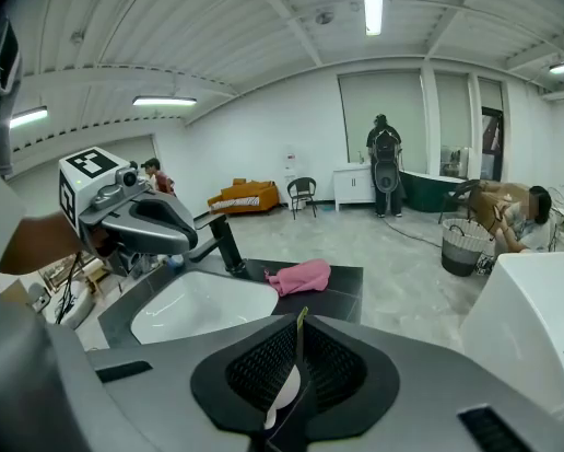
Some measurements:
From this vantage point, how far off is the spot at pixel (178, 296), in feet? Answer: approx. 1.6 feet
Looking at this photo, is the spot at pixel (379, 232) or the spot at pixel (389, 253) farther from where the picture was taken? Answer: the spot at pixel (379, 232)
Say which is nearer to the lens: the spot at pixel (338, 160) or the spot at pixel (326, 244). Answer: the spot at pixel (326, 244)
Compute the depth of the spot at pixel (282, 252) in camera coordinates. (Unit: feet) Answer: approx. 6.7 feet
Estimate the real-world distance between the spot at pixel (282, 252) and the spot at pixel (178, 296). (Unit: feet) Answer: approx. 5.3 feet
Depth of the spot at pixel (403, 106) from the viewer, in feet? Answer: approx. 7.1 feet
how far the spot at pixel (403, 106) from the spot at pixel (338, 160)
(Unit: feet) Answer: approx. 5.3 feet
